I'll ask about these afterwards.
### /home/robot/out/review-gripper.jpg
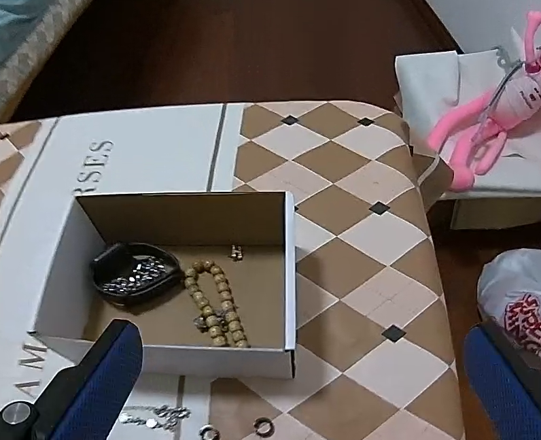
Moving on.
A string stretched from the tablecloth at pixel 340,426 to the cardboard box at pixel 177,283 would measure 6.7 inches.
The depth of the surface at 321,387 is 11.2 inches.
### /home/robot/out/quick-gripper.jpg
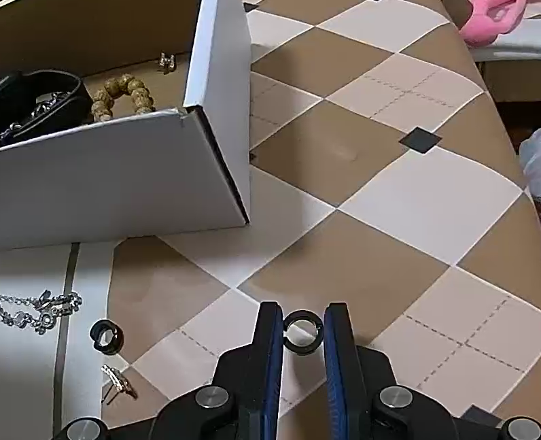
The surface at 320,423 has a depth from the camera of 5.1 inches.
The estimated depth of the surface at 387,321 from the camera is 5.6 inches.
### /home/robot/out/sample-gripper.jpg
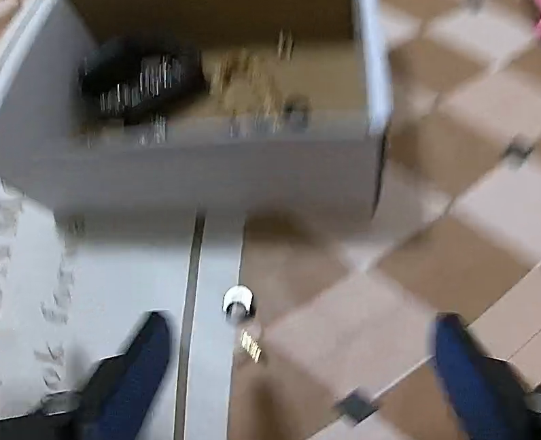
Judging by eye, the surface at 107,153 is 5.8 inches from the camera.
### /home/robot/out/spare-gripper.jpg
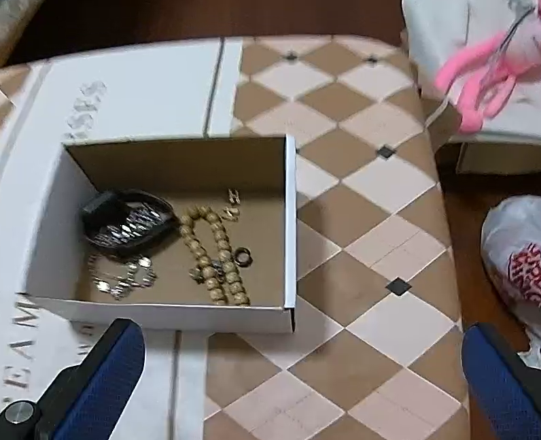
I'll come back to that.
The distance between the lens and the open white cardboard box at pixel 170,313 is 9.6 inches.
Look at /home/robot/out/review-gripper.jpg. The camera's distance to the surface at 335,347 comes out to 11.9 inches.
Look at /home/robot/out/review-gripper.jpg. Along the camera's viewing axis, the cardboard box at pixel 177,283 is 13.4 inches out.
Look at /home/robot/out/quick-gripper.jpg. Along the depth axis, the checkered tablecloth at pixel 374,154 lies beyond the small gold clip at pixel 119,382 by 1.1 inches.
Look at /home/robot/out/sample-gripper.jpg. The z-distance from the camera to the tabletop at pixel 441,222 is 7.1 inches.
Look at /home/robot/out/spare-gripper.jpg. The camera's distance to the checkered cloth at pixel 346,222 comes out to 12.7 inches.
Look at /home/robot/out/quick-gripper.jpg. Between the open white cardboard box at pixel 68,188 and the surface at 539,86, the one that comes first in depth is the open white cardboard box at pixel 68,188.
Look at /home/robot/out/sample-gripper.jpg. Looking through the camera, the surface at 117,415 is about 3.1 inches away.
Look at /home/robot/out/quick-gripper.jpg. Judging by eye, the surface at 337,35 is 8.5 inches from the camera.
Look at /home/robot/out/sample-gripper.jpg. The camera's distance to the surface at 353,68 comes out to 8.7 inches.
